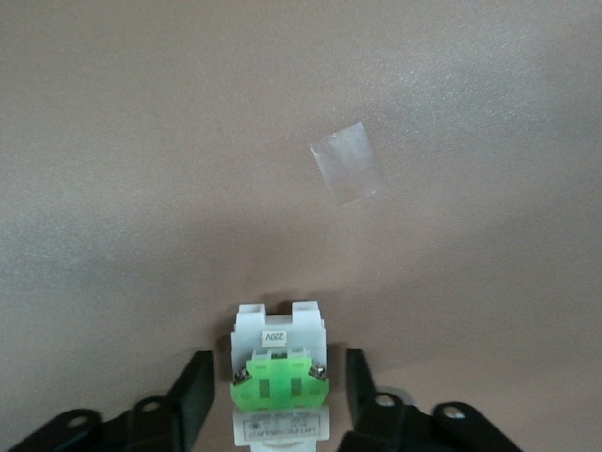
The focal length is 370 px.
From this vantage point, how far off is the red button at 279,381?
0.135 m from the camera.

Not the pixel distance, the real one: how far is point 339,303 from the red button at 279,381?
About 0.043 m.

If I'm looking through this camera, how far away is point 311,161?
I'd estimate 0.152 m.

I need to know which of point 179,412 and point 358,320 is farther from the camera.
It would be point 358,320.

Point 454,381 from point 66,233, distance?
Just about 0.184 m.

